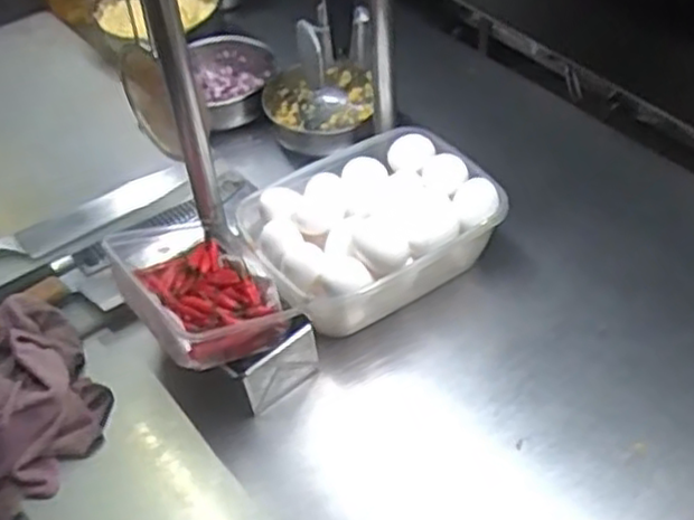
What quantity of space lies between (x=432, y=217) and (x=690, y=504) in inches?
13.00

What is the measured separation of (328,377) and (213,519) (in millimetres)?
166

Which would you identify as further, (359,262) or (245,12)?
(245,12)

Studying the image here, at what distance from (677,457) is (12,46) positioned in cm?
102.2

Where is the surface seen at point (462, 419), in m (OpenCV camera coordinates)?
(0.101, 0.139, 0.679)

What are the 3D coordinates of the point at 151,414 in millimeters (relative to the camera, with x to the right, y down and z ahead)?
(-175, 139, 710)

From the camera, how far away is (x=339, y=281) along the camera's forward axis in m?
0.688

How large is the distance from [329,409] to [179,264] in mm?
189

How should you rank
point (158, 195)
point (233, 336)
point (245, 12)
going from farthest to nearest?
point (245, 12) > point (158, 195) > point (233, 336)

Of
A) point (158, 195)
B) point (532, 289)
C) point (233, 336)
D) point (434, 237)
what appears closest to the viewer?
point (233, 336)

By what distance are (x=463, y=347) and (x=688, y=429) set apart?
8.24 inches

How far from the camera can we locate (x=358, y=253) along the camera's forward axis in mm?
708

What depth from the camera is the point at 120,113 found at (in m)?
1.016

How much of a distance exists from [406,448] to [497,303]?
0.631 ft

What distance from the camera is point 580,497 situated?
0.620 m

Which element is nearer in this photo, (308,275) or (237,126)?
(308,275)

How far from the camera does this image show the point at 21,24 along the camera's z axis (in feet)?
3.824

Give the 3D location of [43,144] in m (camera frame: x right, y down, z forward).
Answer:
(-0.393, -0.148, 1.056)

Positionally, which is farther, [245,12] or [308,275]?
[245,12]

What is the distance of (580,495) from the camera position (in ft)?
2.037

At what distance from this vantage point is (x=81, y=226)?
2.853ft

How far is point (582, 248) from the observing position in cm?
82.5

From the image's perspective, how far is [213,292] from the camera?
2.268 feet
